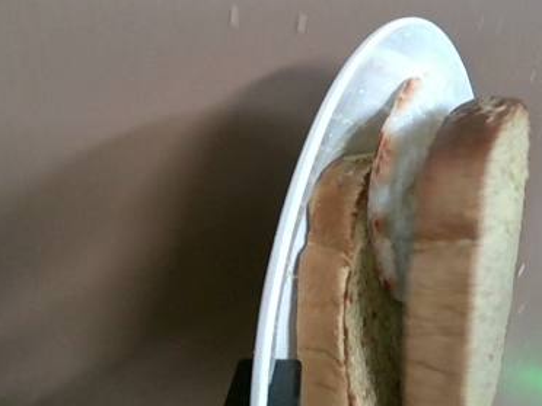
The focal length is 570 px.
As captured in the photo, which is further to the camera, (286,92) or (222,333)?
(286,92)

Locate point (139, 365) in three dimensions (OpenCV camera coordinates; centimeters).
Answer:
(-4.3, 5.3, 19.0)

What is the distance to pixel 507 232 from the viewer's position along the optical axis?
174mm

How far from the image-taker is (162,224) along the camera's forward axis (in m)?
0.194

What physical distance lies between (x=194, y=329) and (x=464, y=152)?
4.49 inches

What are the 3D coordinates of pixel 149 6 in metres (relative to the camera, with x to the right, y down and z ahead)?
(-0.040, -0.065, 0.186)

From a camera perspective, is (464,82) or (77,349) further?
(464,82)

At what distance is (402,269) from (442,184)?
29mm

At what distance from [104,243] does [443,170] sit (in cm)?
10.4

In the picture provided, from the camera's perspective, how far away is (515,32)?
0.444 meters

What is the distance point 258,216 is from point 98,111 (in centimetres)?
8.0

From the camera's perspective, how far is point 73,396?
173mm

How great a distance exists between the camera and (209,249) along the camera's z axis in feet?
0.689

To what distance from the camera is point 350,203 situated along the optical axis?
163 mm

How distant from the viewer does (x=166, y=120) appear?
0.635 ft

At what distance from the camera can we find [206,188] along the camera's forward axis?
0.682 feet

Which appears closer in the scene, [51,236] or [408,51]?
[51,236]

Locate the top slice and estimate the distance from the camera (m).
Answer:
[465,261], 0.144 m
